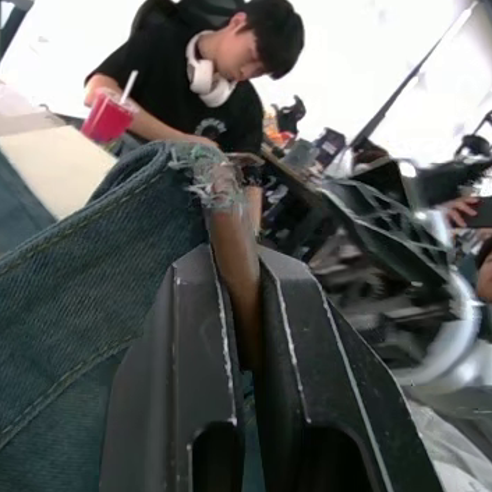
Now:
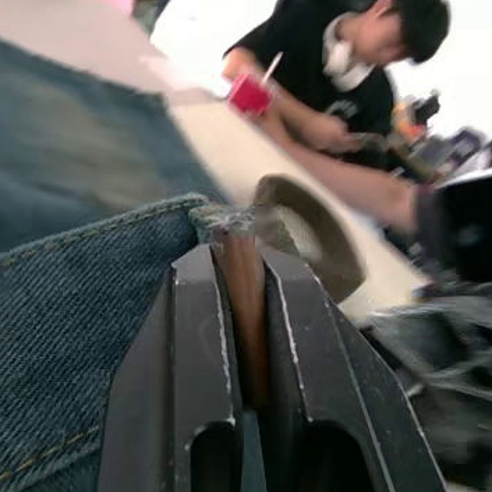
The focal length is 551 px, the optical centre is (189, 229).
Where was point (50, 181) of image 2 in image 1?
out of view
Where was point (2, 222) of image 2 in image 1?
out of view
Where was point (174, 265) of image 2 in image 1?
on the gripper
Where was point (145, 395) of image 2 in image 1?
on the gripper
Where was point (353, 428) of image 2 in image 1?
on the gripper
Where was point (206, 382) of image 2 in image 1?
on the gripper
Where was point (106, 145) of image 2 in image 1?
out of view
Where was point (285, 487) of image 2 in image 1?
on the gripper
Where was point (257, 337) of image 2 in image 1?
on the gripper
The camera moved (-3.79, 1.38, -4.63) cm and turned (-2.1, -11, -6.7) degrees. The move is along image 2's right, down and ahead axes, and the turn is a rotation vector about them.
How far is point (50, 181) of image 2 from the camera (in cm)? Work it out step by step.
Match in image 1: out of view, so can't triangulate
Depth by eye ≈ 28.2 cm
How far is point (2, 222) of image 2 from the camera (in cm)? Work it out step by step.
Match in image 1: out of view, so can't triangulate
Depth by eye ≈ 22.5 cm
